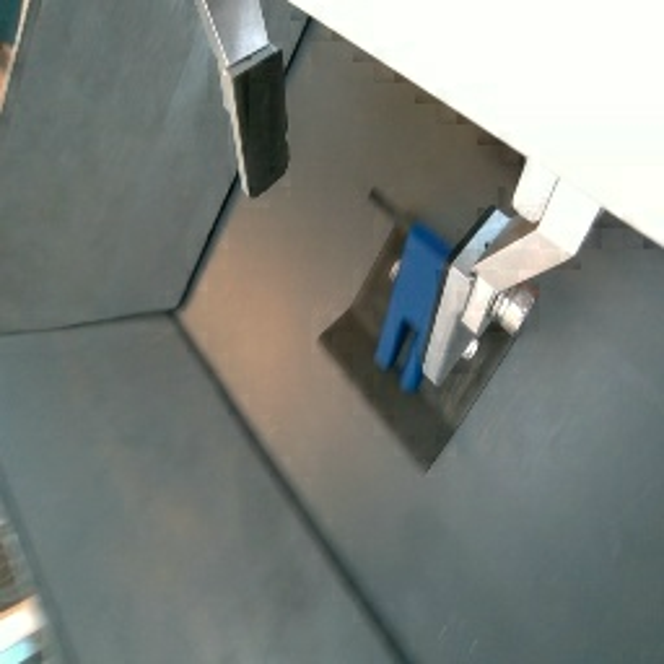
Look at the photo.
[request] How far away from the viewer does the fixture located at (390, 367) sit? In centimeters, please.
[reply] 34 centimeters
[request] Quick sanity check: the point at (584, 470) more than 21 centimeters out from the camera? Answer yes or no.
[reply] Yes
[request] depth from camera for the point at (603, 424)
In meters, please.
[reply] 0.28 meters
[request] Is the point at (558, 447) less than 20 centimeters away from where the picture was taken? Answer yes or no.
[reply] No
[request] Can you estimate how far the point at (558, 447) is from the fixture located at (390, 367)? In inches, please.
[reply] 5 inches
